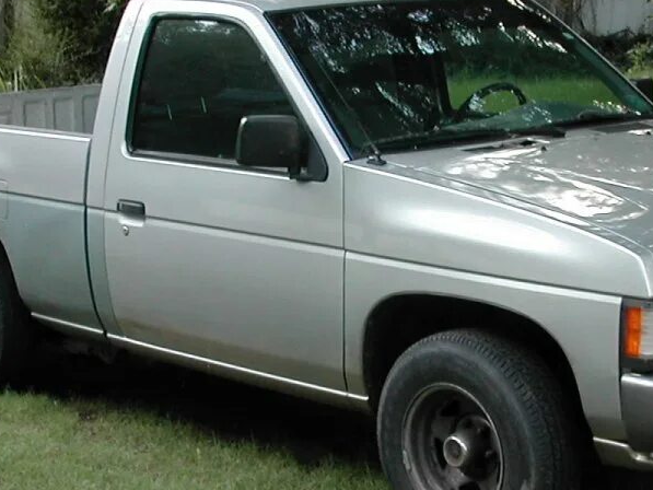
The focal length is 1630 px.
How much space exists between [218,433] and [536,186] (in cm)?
220

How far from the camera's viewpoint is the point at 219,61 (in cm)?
647

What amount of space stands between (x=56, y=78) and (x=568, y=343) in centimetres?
1111

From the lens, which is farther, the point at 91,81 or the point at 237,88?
the point at 91,81

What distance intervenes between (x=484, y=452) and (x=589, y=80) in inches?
79.8

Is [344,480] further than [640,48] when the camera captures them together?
No

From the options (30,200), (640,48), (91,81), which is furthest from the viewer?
(640,48)

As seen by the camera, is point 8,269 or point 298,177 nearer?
point 298,177

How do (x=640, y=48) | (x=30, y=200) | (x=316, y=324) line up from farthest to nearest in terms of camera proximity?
(x=640, y=48), (x=30, y=200), (x=316, y=324)

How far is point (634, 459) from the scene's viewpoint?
5029 mm

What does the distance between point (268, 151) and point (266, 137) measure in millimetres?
52

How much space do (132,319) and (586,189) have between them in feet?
6.98

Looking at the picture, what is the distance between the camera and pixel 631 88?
6921 millimetres

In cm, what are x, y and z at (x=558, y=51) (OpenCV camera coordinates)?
(99, -82, 690)

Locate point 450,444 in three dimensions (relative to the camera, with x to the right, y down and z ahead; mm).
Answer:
(418, 675, 5492)

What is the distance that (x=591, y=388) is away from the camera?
5.00 meters

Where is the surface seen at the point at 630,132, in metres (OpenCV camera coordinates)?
(1.20, -0.44, 6.37)

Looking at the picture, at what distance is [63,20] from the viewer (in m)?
15.3

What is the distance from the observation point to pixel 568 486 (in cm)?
524

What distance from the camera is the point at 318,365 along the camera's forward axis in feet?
19.5

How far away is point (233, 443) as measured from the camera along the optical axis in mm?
6786

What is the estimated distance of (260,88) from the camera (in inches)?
246

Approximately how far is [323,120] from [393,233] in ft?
1.92
